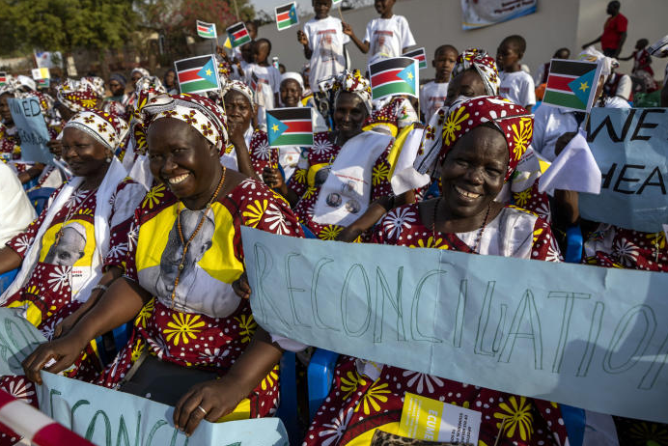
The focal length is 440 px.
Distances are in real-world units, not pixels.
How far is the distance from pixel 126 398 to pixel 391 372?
1.08 metres

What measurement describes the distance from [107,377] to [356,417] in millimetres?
1299

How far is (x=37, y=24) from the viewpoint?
27621mm

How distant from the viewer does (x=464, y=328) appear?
5.21ft

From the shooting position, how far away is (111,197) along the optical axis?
2715 millimetres

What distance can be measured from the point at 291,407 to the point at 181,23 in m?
34.2

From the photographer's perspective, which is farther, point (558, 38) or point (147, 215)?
point (558, 38)

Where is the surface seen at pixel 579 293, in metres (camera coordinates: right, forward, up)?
(0.76, 1.44, -0.22)

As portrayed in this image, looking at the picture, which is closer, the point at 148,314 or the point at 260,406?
the point at 260,406

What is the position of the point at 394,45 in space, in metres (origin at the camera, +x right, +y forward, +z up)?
(0.98, 7.33, 2.95)

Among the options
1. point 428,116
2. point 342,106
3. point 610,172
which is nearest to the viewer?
point 610,172

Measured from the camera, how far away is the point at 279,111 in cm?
396

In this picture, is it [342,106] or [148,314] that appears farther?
[342,106]

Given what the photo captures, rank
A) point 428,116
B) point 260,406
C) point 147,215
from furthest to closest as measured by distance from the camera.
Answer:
point 428,116, point 147,215, point 260,406

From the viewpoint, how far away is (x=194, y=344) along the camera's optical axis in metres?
2.08

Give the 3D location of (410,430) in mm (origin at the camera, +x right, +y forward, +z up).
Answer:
(291, 1746, -804)

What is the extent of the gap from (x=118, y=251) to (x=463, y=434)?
1.98 meters

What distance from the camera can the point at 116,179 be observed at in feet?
9.15

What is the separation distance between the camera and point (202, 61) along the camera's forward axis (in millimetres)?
5088

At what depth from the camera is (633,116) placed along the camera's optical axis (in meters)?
2.73

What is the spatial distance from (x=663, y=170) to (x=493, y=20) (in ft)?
48.5

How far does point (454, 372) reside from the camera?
164 centimetres

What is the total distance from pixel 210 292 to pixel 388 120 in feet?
7.74
